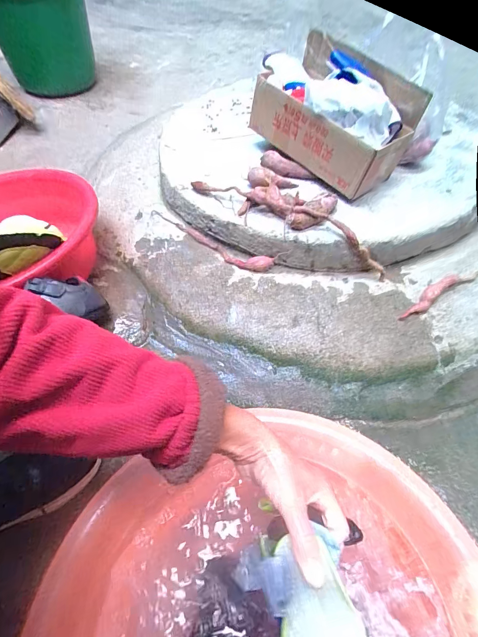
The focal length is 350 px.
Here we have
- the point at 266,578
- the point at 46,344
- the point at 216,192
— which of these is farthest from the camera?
the point at 216,192

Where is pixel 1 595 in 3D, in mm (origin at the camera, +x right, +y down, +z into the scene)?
(-325, 380, 484)

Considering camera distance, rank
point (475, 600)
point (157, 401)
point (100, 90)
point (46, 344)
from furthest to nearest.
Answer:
point (100, 90)
point (475, 600)
point (157, 401)
point (46, 344)

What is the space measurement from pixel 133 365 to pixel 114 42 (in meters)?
1.762

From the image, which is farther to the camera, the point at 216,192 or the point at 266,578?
the point at 216,192

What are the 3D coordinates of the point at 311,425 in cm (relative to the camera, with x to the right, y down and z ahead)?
(9.2, 13.6, 44.8)

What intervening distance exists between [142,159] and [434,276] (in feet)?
2.347

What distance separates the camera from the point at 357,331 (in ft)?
1.994

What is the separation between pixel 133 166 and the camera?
870 mm

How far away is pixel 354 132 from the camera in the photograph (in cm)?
58.8

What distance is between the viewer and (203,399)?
300mm

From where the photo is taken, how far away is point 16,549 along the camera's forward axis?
0.514 m

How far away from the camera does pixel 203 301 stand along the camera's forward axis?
65.5 centimetres

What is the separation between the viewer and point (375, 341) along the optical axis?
609mm

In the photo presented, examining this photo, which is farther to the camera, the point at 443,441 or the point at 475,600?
the point at 443,441

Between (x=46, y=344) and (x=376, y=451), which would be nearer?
(x=46, y=344)

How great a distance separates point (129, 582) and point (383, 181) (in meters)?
0.754

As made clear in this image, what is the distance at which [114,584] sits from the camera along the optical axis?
39.5cm

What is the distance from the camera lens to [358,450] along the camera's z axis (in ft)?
1.409

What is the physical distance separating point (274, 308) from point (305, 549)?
1.292ft

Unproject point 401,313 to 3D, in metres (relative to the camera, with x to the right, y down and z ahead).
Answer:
(0.285, -0.009, 0.619)

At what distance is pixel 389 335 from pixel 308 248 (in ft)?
0.673

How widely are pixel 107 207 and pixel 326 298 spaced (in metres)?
0.531
